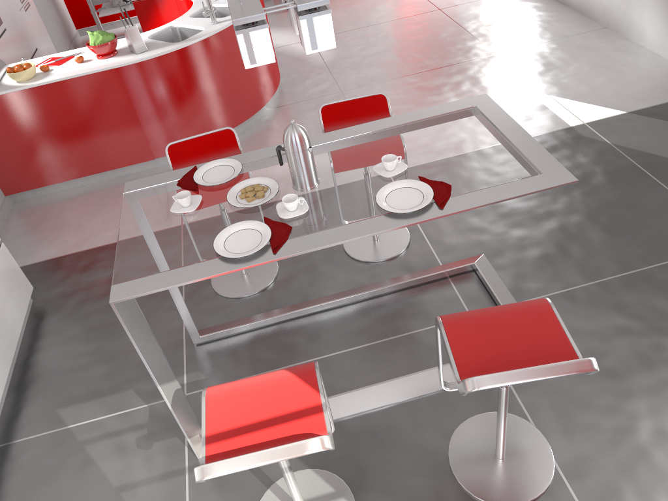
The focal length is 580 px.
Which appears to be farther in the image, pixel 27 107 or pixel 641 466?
pixel 27 107

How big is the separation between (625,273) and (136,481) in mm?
2622

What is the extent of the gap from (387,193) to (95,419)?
1854mm

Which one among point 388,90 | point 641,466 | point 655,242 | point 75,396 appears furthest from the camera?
point 388,90

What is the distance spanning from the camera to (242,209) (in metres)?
2.27

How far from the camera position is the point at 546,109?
4.48 m

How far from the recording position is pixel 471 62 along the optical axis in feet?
17.5

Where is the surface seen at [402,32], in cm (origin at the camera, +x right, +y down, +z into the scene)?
(74, -234, 619)

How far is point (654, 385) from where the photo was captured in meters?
2.52

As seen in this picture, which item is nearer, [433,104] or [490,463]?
[490,463]

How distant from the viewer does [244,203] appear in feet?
7.51

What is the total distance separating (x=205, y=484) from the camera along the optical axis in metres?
2.49

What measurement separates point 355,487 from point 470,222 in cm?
182

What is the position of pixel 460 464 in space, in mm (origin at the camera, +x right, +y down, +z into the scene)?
(517, 876, 2371)

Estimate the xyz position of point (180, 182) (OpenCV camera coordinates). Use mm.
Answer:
(-662, -291, 2491)

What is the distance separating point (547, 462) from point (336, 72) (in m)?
4.29

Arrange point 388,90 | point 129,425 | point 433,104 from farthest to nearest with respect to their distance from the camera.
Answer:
point 388,90
point 433,104
point 129,425

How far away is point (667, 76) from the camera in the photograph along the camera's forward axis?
4580mm

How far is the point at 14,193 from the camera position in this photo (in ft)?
15.0

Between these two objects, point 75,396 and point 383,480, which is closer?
point 383,480

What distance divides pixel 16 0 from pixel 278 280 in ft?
15.5

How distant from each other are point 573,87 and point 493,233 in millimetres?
1997

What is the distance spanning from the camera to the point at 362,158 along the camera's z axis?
242 centimetres
